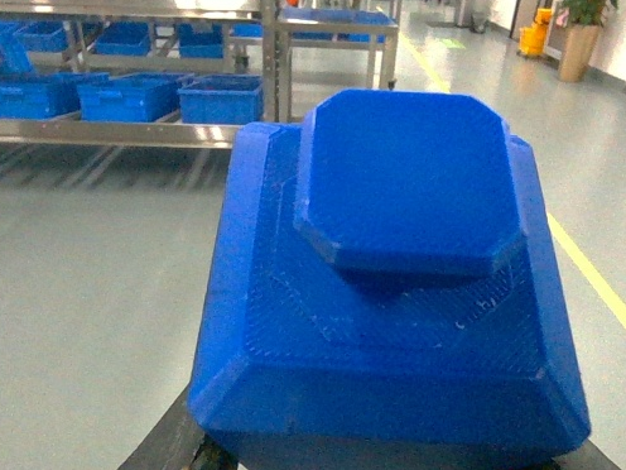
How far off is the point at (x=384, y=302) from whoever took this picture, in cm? Roughly 6.5 cm.
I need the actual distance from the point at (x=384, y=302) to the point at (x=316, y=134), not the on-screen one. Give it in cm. Roughly 2.3 cm.
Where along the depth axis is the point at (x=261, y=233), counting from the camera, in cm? Roughly 7.0 cm.
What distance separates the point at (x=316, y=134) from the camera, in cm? Roughly 6.5 cm.
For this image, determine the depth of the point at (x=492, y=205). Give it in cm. Roughly 6.1 cm.
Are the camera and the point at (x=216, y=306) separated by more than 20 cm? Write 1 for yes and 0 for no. 0
